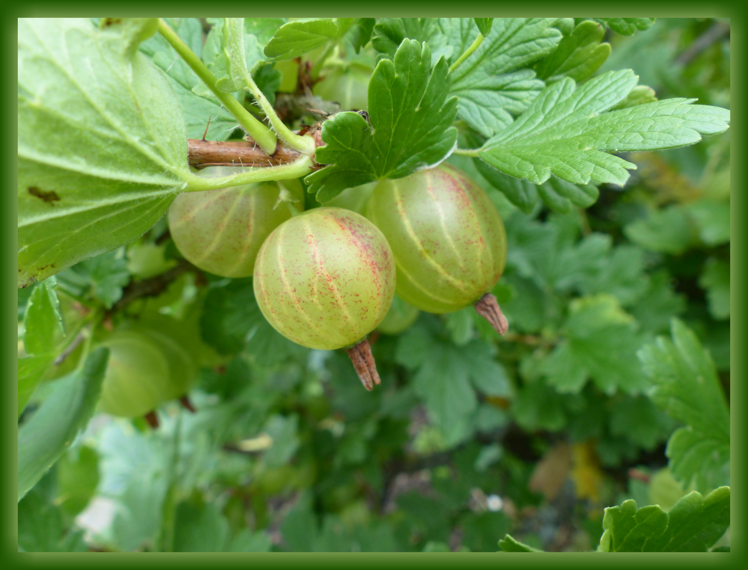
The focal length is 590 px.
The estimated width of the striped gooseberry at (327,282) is 0.8 inches.
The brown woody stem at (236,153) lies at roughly 3.4 inches from the camera.
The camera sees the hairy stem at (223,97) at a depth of 3.1 inches.
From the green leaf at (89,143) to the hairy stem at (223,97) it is 0.7 inches.
